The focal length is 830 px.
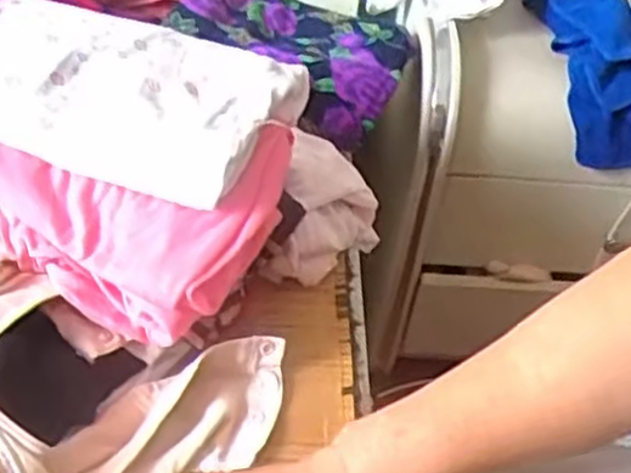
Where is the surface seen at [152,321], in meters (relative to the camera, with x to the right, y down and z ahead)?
(-0.109, 0.057, 0.552)

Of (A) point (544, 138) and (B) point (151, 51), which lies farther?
(A) point (544, 138)

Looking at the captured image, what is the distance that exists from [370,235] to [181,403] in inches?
9.61

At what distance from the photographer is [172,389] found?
57.4cm

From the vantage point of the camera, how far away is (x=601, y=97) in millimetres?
846

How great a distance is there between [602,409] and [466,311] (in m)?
0.633

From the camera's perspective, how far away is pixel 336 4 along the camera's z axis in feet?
6.106

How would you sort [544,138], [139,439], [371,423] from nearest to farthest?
[371,423] < [139,439] < [544,138]

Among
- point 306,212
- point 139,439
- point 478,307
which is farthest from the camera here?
point 478,307

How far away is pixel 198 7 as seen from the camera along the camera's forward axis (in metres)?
0.855

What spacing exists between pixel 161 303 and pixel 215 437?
10.1 cm

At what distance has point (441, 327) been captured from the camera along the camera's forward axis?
1.029m

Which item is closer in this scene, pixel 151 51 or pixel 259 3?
pixel 151 51

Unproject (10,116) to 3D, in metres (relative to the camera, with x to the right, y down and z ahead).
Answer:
(-0.210, -0.082, 0.574)

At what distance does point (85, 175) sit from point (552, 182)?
51.4 cm

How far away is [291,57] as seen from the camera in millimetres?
836

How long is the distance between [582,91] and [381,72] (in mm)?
202

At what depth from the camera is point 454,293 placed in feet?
3.262

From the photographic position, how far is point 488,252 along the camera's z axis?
0.960 m

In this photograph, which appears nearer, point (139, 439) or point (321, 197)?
point (139, 439)

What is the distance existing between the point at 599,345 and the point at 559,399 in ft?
0.099

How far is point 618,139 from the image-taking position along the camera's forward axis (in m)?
0.863

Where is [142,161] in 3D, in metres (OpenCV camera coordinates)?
(-0.118, -0.051, 0.572)
